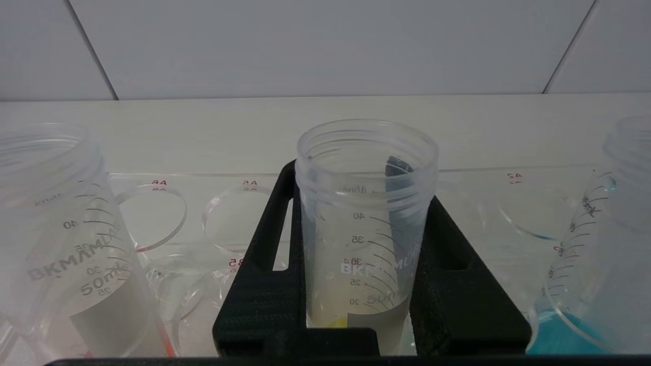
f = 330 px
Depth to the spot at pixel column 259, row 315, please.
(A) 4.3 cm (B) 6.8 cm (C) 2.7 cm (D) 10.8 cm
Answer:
B
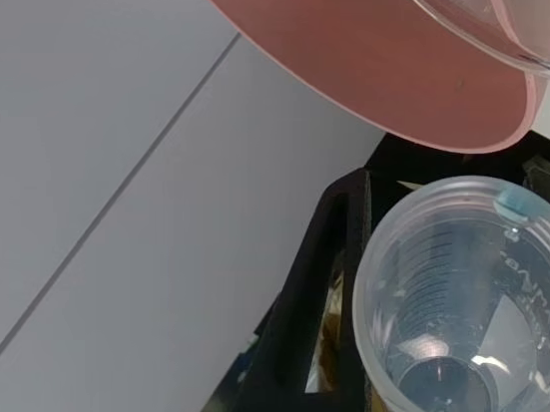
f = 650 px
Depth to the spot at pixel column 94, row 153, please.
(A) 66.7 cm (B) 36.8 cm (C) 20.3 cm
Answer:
B
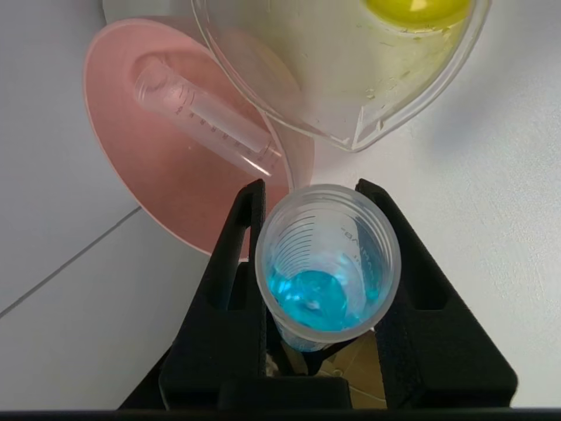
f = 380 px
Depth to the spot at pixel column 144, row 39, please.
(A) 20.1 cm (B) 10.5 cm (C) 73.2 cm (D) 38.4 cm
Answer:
A
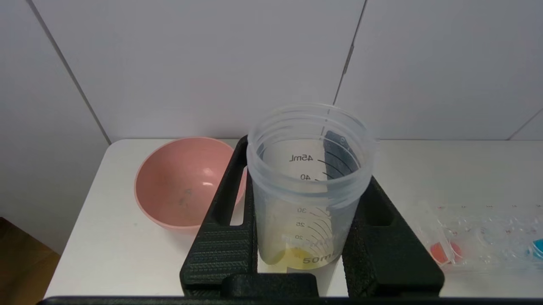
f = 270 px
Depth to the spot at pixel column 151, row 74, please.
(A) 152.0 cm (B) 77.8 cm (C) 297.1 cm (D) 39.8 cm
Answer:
D
